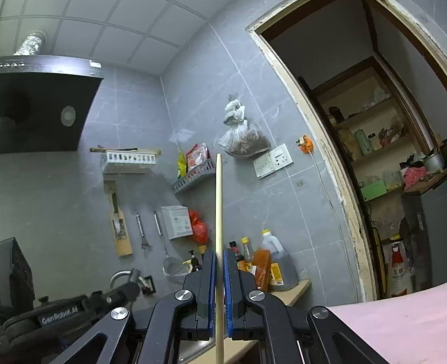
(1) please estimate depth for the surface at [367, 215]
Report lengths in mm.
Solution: about 1224 mm
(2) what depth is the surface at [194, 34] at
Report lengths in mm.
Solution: about 1179 mm
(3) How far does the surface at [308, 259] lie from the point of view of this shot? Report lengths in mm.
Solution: about 722 mm
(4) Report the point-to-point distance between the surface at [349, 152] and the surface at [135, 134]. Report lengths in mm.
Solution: about 1787 mm
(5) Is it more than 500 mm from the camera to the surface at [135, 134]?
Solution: yes
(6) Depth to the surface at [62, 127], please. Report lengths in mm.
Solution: about 611 mm
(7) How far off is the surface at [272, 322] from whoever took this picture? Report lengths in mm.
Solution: about 60 mm
